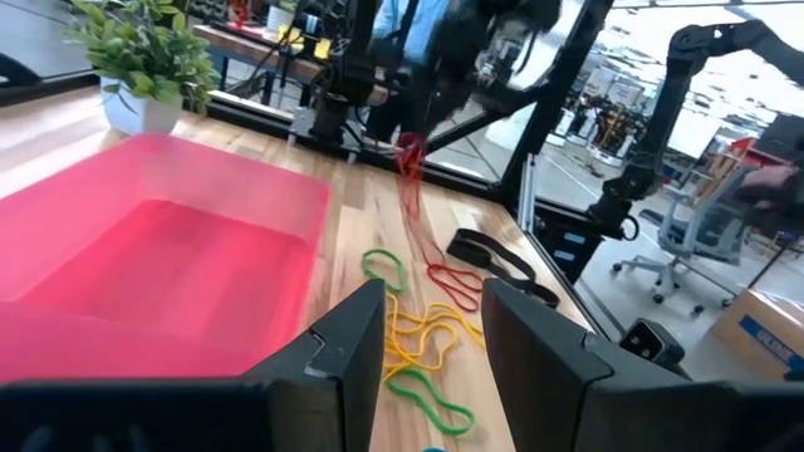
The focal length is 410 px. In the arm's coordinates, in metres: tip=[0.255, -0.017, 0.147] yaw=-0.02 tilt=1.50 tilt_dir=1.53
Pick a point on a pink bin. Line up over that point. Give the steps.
Pink bin: pixel (160, 240)
Where the gripper would land: below the image
Offset right in the image ≈ -0.190 m
Offset up in the image ≈ 0.232 m
Image right, in the arm's axes = (cos(yaw), sin(yaw)) = (cos(-0.02), sin(-0.02)) = (1.000, -0.020)
Image up, in the arm's axes = (-sin(yaw), cos(yaw)) = (0.020, 1.000)
Move = offset right · image right + offset up · image up = -0.190 · (1.000, -0.020) + 0.232 · (0.020, 1.000) = (-0.185, 0.236) m
Target = tip + move = (0.255, -0.017) + (-0.185, 0.236) = (0.070, 0.219) m
Distance to move = √((-0.185)² + 0.236²) = 0.300 m
Lined up before moving (within 0.02 m)? 0.300 ≥ 0.02, so no
